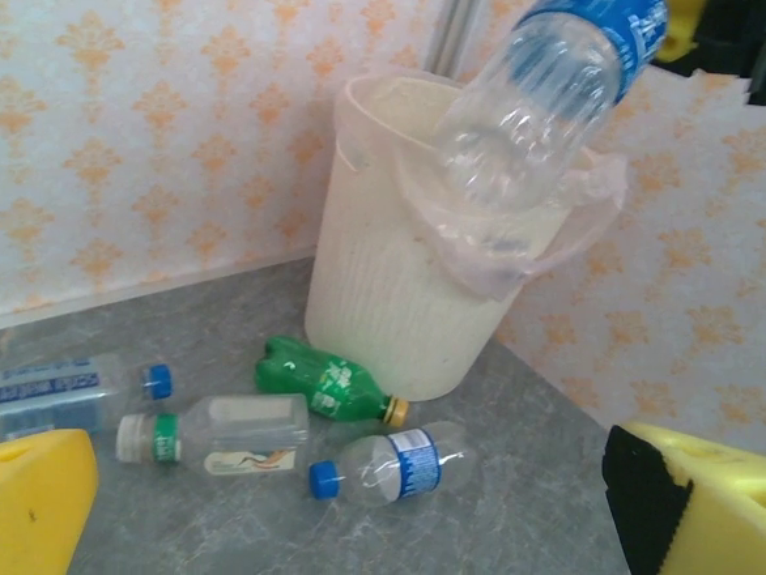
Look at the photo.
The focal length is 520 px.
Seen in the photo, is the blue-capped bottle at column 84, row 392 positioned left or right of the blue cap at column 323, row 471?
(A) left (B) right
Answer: A
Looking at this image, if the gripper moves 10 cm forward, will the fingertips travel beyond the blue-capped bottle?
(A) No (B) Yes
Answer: A
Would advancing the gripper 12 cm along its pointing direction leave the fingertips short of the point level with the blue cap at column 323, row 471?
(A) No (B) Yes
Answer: B
